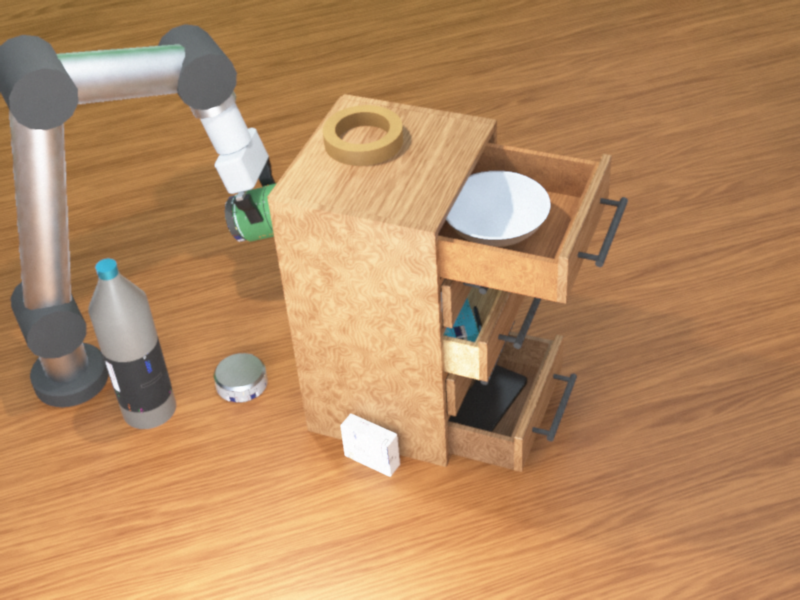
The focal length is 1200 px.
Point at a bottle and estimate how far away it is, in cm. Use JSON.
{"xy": [131, 349], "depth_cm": 179.1}
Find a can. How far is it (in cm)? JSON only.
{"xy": [240, 377], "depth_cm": 193.3}
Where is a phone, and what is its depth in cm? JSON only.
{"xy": [490, 400], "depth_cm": 188.2}
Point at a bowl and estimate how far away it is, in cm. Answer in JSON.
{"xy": [499, 208], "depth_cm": 166.0}
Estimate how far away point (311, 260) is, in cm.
161.9
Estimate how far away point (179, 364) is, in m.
2.012
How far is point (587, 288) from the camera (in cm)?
208.8
